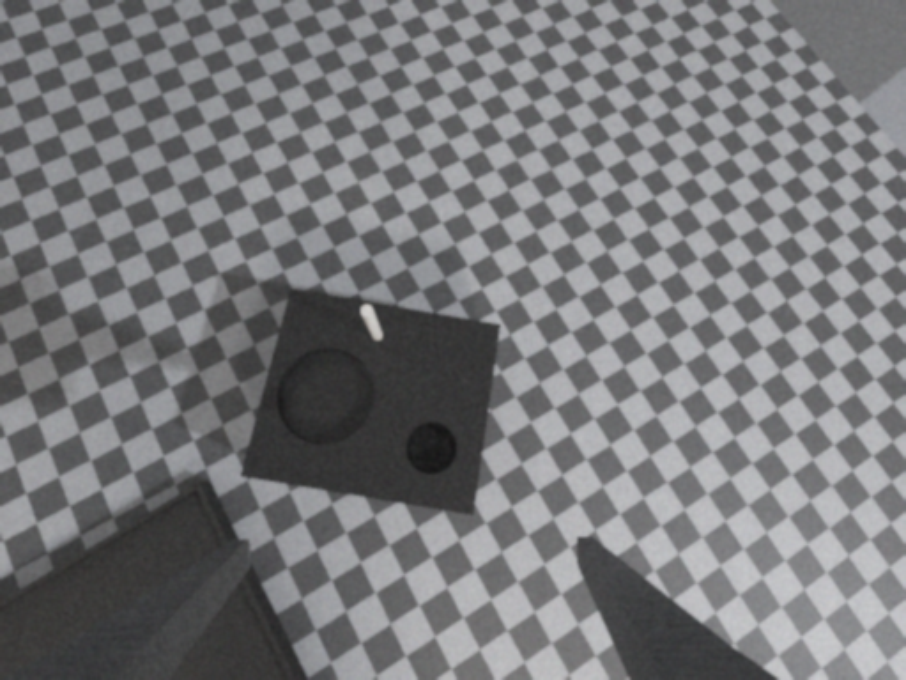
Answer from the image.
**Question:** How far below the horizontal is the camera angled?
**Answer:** 76°

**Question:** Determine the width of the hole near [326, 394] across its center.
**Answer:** 4.4cm

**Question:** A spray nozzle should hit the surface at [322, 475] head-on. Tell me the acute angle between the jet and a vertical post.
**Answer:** 0°

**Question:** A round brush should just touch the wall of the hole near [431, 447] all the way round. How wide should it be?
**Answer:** 2.3cm

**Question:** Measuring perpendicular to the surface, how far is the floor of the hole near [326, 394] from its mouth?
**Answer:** 0.9cm

